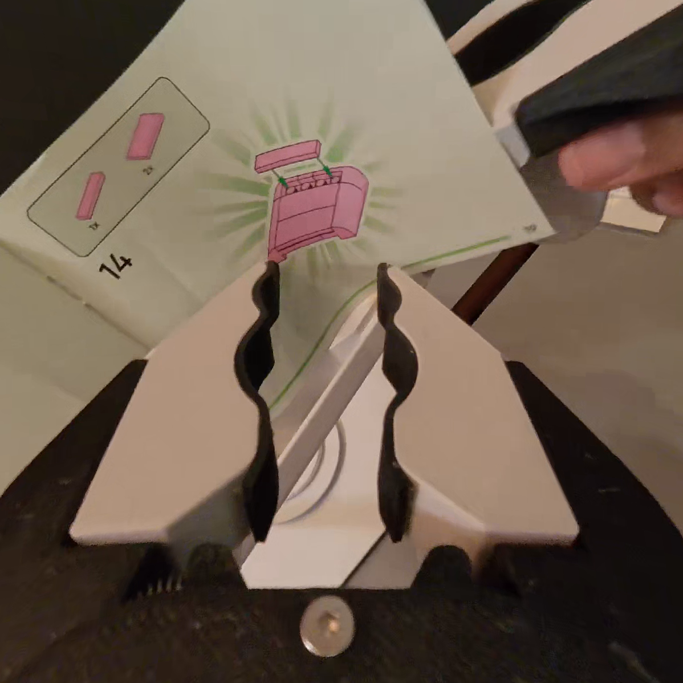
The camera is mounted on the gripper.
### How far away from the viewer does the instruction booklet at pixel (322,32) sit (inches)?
4.3in

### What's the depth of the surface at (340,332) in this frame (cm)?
16.5cm

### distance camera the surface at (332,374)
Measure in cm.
16.2cm

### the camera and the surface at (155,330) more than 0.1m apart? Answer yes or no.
yes

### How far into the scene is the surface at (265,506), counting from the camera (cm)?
7.5cm

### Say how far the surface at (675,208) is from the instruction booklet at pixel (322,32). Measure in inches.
4.7in

